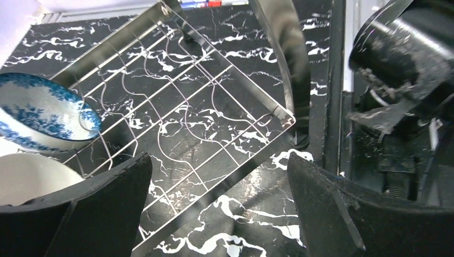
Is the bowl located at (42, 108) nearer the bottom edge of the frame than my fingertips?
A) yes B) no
B
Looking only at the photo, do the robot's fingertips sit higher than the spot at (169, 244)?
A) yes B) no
A
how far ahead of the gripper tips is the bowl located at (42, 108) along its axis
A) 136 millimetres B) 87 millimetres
A
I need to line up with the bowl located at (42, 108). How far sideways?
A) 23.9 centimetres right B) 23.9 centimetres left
B
